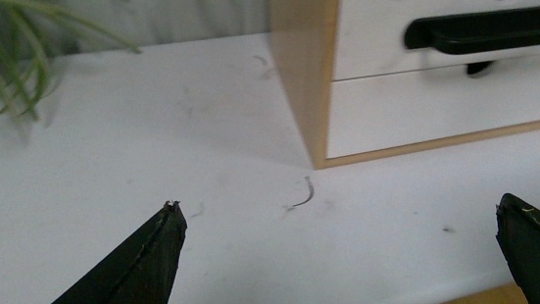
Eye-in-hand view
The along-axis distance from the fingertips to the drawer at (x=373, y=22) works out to 0.24 m.
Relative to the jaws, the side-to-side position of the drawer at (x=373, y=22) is 0.06 m to the right.
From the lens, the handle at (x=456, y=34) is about 0.33 m away.
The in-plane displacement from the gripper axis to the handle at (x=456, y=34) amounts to 0.13 m to the right and 0.04 m down.
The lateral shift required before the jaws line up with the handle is 0.13 m to the right.
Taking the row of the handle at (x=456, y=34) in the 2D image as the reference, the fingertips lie below it.
